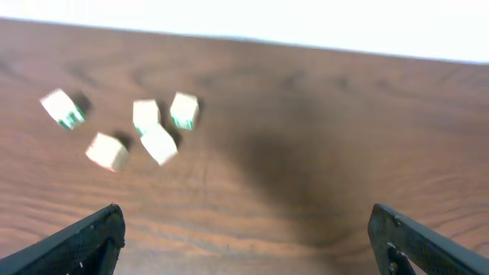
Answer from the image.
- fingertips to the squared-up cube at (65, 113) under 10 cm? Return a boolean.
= False
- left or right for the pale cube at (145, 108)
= left
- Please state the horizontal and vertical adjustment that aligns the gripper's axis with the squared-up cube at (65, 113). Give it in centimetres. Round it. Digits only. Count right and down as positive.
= (-24, 4)
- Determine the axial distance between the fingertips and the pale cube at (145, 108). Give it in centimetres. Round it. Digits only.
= 26
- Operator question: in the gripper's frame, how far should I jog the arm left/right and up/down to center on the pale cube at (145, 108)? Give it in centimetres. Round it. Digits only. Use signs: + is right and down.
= (-14, 4)
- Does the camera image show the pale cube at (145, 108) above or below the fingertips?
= Above
